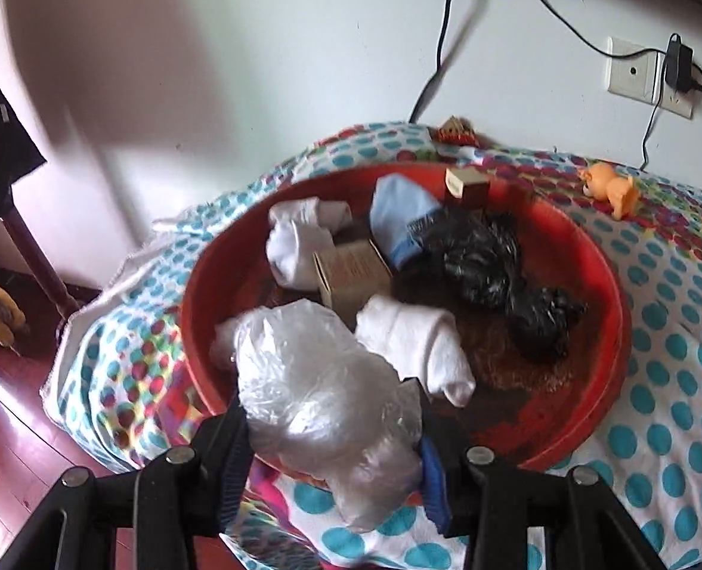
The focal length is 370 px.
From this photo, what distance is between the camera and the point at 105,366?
1.275 feet

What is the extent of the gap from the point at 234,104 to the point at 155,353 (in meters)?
0.438

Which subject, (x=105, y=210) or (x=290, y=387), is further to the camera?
(x=105, y=210)

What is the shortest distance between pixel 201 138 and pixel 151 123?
5.10 inches

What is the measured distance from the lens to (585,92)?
0.407 meters

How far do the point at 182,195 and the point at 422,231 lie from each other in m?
0.648

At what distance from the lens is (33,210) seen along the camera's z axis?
0.939 m

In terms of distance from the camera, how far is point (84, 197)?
821 mm

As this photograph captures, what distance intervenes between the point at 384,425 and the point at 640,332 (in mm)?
271

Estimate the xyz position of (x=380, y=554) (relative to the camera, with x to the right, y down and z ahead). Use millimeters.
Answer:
(18, 144, 158)

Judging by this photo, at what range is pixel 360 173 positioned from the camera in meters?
0.379

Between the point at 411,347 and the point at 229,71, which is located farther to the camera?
the point at 229,71

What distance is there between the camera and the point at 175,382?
0.239 m

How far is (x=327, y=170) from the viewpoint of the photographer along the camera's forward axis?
0.421 metres

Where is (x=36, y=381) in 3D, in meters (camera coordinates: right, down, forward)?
(-1.161, 0.360, 0.952)

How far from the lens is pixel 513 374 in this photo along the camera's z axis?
22.5 centimetres

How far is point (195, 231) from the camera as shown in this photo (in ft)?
2.111

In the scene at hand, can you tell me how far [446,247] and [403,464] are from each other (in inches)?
7.90

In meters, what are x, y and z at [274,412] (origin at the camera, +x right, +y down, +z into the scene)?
(-0.021, 0.036, 0.097)

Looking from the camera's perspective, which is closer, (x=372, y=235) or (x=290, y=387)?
(x=290, y=387)

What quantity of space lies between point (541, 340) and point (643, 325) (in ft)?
0.437

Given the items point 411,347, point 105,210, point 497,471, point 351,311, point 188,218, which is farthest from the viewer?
point 105,210

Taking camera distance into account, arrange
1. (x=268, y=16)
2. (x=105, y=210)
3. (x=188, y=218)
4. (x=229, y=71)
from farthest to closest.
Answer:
1. (x=105, y=210)
2. (x=188, y=218)
3. (x=229, y=71)
4. (x=268, y=16)
